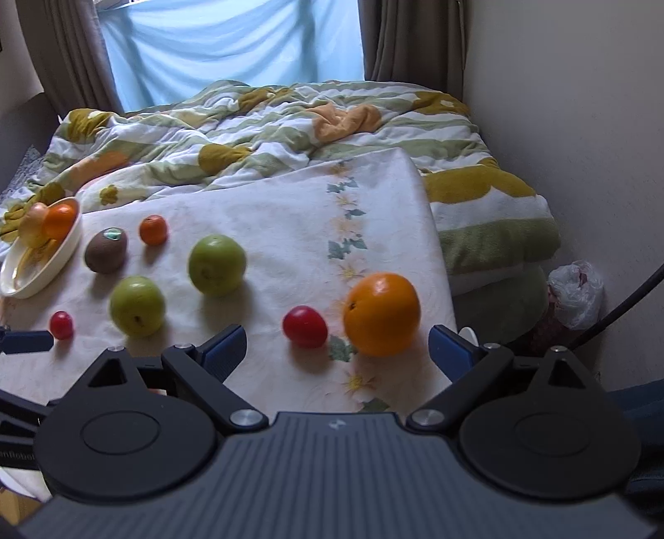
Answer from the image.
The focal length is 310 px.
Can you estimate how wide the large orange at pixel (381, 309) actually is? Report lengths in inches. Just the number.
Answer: 2.0
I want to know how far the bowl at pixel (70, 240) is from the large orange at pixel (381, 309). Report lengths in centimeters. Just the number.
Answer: 38.8
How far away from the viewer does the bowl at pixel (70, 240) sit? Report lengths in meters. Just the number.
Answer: 0.290
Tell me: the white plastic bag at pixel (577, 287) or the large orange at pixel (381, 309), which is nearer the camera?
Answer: large orange
